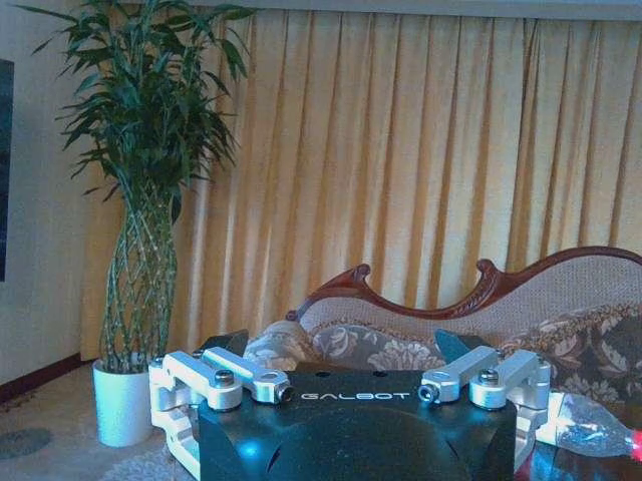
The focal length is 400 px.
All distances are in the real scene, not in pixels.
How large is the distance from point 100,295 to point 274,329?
142.3 cm

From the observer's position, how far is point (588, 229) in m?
2.28

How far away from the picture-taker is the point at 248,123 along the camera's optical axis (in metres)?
2.44

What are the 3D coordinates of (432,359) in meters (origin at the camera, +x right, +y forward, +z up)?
(0.438, 1.562, -0.451)

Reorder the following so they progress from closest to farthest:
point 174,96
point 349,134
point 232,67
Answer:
point 174,96 → point 232,67 → point 349,134

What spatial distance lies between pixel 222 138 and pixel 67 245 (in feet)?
4.11

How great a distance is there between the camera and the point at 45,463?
1.61m

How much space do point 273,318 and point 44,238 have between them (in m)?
1.39

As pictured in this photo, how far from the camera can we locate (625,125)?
2237 mm

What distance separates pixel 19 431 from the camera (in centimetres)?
181.7

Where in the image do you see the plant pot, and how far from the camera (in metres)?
(123, 402), 1.733 metres

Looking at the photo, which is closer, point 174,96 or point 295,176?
point 174,96

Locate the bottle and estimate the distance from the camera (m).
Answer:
(592, 430), 0.463 m

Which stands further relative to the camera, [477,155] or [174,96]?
[477,155]

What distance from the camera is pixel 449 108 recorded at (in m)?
2.31

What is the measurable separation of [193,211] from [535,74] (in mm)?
2200

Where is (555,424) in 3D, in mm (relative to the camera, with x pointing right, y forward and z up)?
(288, 484, -221)

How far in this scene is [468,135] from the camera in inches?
90.37

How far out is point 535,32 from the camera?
89.02 inches
